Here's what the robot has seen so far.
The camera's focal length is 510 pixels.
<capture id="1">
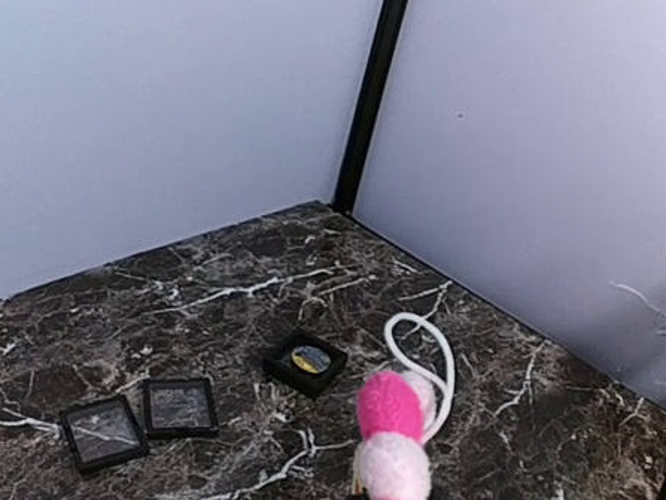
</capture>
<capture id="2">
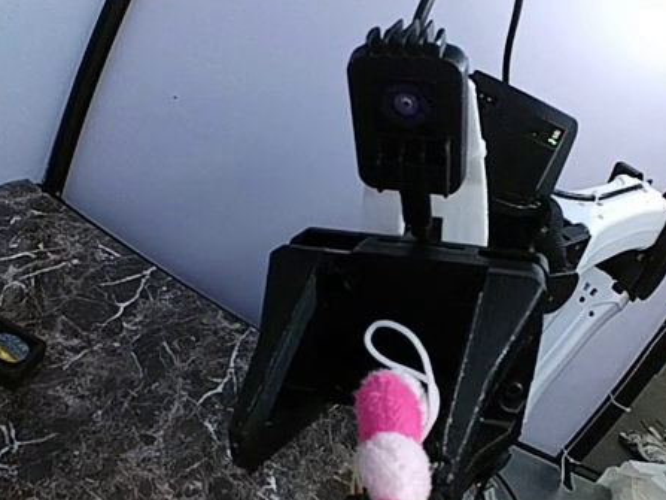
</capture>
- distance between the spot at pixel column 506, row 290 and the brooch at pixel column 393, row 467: 9.1 centimeters
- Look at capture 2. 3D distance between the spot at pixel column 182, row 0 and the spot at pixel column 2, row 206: 41.5 centimeters
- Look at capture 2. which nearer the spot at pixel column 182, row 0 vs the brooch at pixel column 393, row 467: The brooch at pixel column 393, row 467
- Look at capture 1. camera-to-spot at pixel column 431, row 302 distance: 72.2 centimeters
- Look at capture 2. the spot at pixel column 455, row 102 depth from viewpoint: 14.8 centimeters
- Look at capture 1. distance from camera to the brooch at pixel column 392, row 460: 8.3 centimeters
